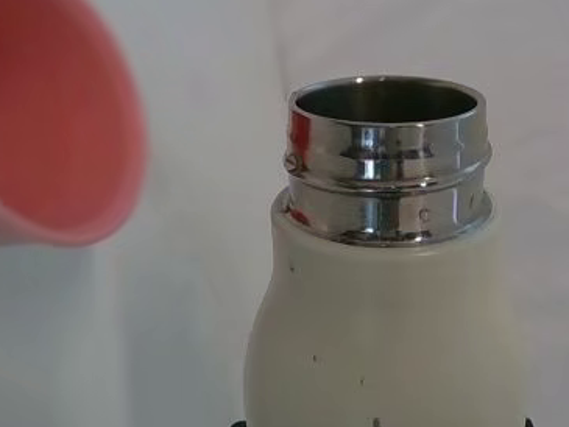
Operator: Which is farther out, pixel (384, 343) or pixel (176, 144)?
Robot: pixel (176, 144)
Operator: Need depth of pixel (459, 424) from the camera. Round it. Say it as you would aloud.
Robot: five inches
Operator: Camera-to-pixel (27, 271) range? Round it. Say it as you would aloud.
Robot: ten inches
Operator: Measure the straight-line distance from pixel (459, 424) to pixel (27, 271). Round it. Say it as you would aloud.
Robot: seven inches
